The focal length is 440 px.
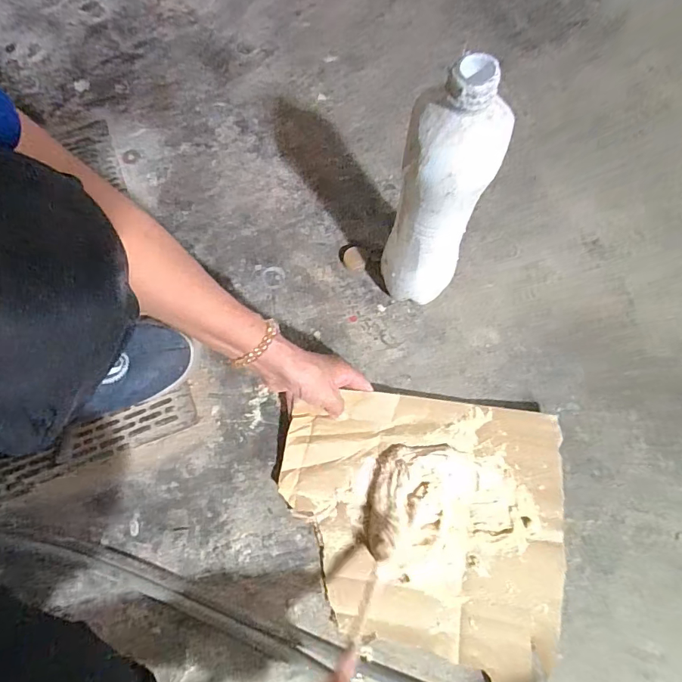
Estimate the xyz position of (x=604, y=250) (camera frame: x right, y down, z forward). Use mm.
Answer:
(337, -115, 562)

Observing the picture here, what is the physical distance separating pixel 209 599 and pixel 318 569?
0.361 feet

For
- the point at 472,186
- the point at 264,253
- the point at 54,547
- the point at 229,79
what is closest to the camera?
the point at 472,186

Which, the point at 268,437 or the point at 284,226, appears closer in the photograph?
the point at 268,437

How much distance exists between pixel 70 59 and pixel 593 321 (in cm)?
80.2

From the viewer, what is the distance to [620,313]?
1.750ft

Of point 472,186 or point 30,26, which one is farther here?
point 30,26

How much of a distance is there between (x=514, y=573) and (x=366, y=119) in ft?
1.93

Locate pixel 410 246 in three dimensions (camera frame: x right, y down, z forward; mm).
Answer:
(66, -90, 417)

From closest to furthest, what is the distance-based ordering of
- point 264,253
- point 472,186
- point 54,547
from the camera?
point 472,186 → point 54,547 → point 264,253

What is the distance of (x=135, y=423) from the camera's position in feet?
1.58

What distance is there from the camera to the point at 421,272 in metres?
0.45

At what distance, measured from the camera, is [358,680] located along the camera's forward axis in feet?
1.37

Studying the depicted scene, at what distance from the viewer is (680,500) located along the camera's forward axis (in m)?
0.46

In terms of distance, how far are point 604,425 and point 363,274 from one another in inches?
12.71

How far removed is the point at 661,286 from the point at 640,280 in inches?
1.07

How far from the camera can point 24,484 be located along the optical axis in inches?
18.23

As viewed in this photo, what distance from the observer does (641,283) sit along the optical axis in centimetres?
54.5

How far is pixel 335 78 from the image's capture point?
2.117 feet

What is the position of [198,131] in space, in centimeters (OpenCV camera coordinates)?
(-19.9, -29.2, 61.6)

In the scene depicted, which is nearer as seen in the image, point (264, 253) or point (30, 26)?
point (264, 253)

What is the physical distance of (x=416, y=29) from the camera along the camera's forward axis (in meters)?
0.68

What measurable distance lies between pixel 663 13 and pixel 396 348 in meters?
0.71
